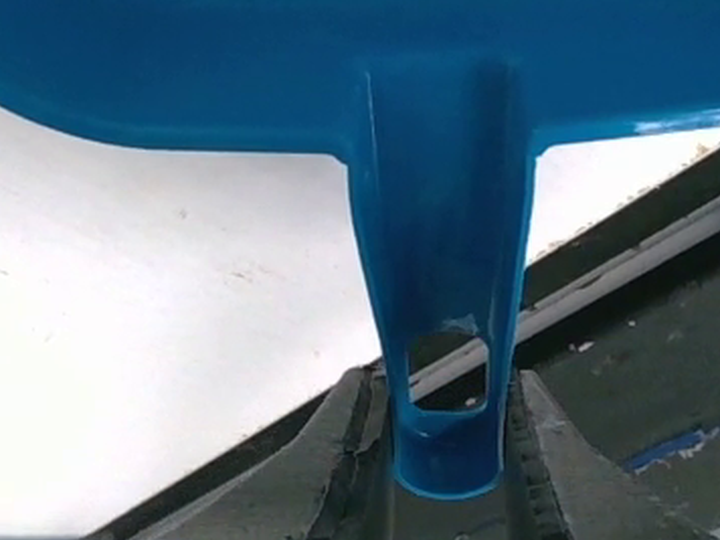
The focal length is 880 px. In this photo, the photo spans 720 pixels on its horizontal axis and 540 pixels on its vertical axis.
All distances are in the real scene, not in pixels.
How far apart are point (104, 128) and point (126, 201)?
0.078 meters

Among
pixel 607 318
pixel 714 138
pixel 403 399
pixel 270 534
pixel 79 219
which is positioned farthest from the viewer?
pixel 607 318

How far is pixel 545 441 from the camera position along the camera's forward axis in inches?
4.04

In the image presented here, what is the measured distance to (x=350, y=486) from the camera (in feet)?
0.307

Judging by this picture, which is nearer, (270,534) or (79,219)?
(270,534)

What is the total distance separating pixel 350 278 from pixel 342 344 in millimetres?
27

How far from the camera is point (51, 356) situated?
0.738 ft

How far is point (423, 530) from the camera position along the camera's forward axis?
0.998 ft

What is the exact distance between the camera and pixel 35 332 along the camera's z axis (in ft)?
0.710

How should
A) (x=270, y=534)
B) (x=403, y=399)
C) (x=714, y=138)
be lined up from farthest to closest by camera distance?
(x=714, y=138), (x=403, y=399), (x=270, y=534)

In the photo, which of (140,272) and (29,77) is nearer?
(29,77)

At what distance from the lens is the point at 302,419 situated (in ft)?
0.814

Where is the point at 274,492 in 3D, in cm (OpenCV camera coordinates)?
(-0.8, 2.3, 9.1)

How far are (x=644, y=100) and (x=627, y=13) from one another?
1.8 centimetres

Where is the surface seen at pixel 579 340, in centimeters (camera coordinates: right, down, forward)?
(5.7, 1.8, 21.8)

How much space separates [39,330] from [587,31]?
0.155 meters

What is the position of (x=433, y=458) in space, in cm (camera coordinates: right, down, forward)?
(1.2, 3.0, 13.6)

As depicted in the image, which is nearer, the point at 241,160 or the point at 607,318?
the point at 241,160

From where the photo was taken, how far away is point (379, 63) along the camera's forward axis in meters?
0.104

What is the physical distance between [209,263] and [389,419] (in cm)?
7.5

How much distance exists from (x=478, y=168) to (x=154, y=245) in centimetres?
10.0

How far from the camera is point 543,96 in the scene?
3.91 inches

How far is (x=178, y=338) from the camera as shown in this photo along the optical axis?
8.52 inches
